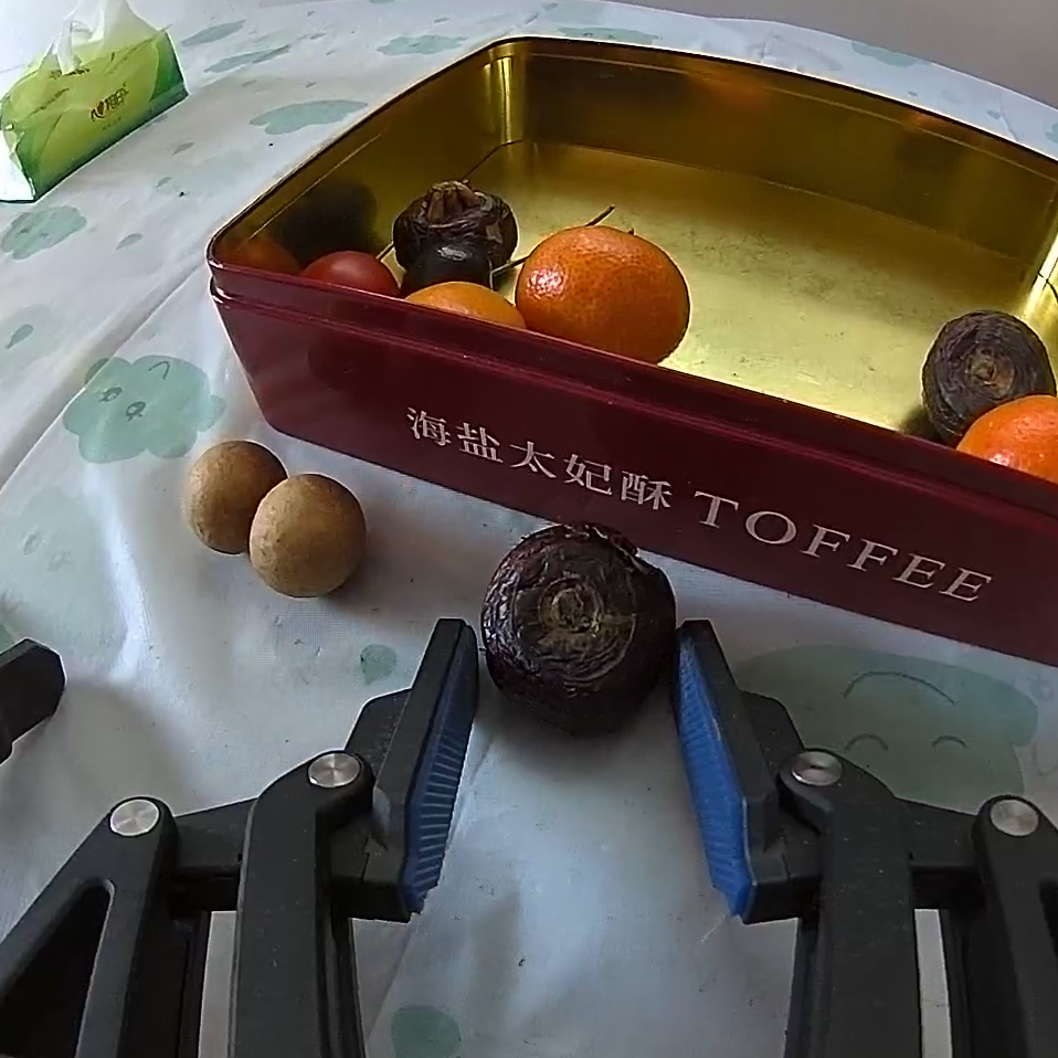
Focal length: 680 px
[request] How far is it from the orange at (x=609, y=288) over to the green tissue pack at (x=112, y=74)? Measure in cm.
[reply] 37.9 centimeters
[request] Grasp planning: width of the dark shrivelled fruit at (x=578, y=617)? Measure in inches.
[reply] 1.4 inches
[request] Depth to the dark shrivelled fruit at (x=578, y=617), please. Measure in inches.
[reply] 4.4 inches
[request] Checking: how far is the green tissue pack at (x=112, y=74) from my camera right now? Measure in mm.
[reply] 291 millimeters
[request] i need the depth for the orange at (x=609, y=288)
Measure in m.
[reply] 0.148 meters
